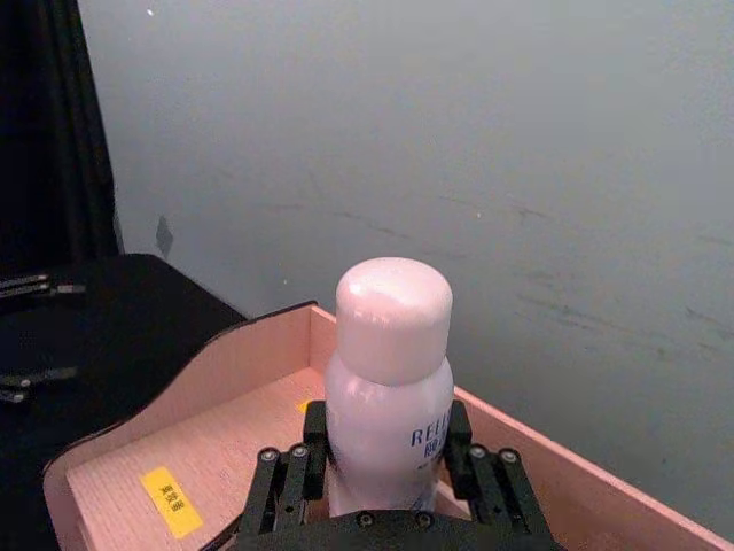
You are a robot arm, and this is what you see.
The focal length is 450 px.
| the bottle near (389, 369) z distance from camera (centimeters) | 12 |
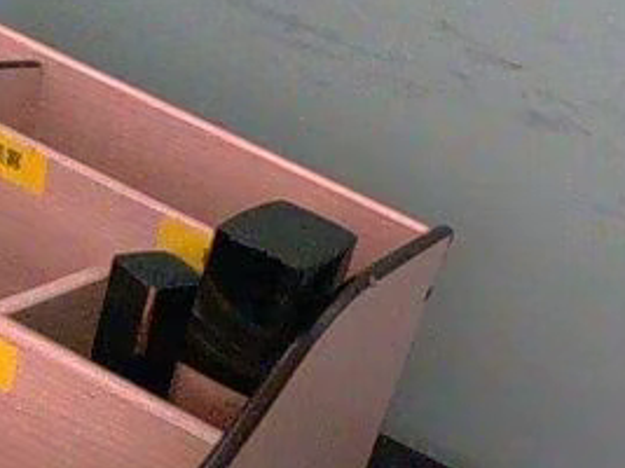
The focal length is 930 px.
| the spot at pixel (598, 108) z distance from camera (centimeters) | 38 |
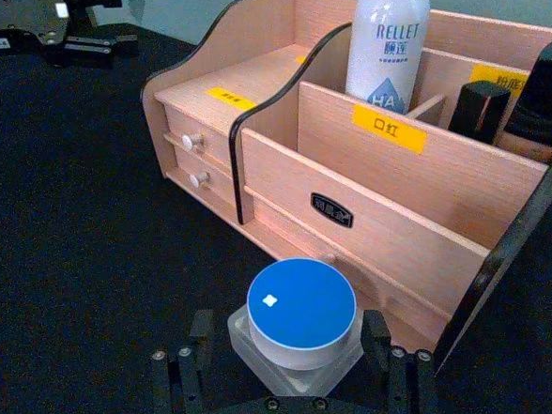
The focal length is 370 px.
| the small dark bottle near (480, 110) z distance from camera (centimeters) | 20 |
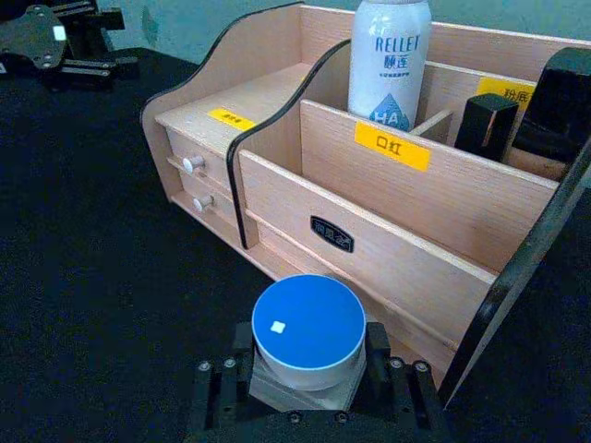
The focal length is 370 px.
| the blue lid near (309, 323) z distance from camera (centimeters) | 15 |
